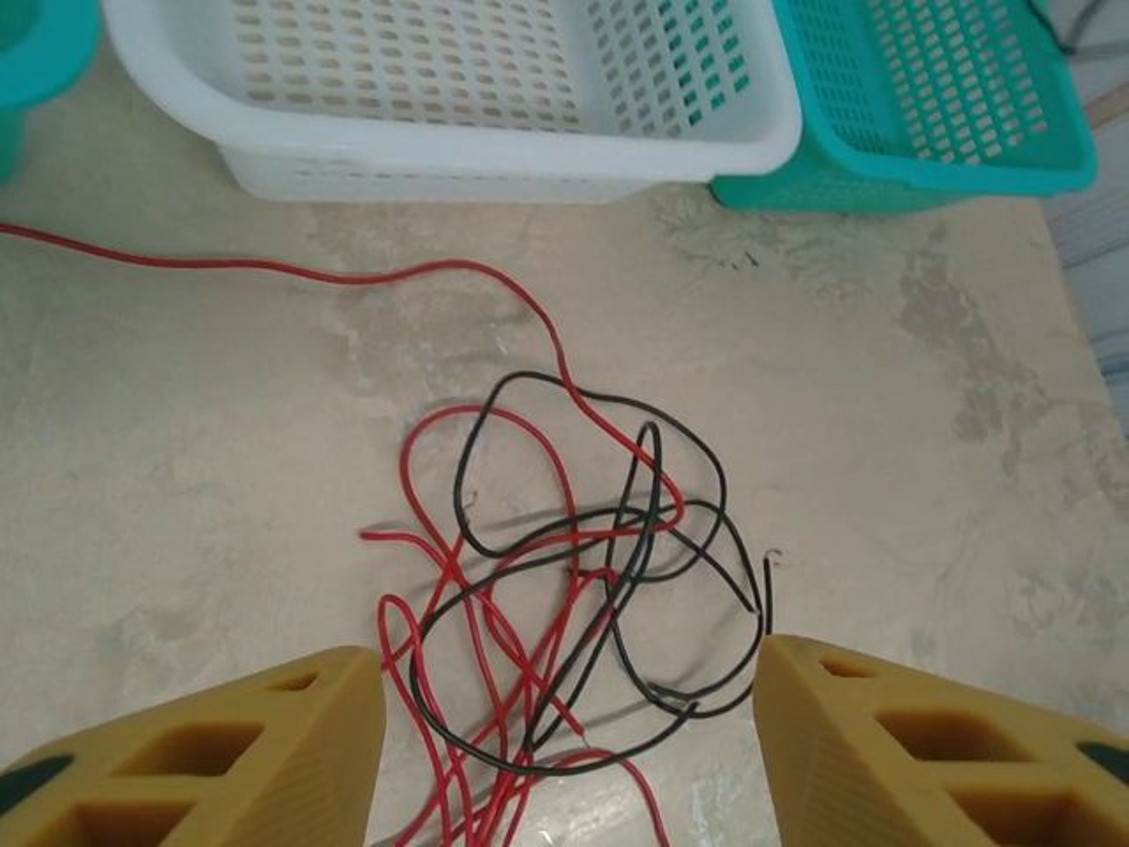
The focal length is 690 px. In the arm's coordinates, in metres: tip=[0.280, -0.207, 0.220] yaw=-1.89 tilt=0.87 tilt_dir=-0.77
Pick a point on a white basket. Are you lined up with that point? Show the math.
White basket: at (531, 101)
Where the gripper would land, going straight down: (323, 643)
Offset right in the picture ≈ 0.074 m
Offset up in the picture ≈ 0.276 m
Picture right, in the arm's axes = (cos(yaw), sin(yaw)) = (cos(-1.89), sin(-1.89)) = (-0.314, -0.949)
Picture up, in the arm's axes = (-sin(yaw), cos(yaw)) = (0.949, -0.314)
Move = offset right * picture right + offset up * picture up = 0.074 * (-0.314, -0.949) + 0.276 * (0.949, -0.314) = (0.239, -0.157) m
Target = tip + move = (0.280, -0.207) + (0.239, -0.157) = (0.519, -0.364) m
Length of the move = sqrt(0.239^2 + (-0.157)^2) = 0.286 m
Lined up (within 0.02 m)? 0.286 >= 0.02, so no
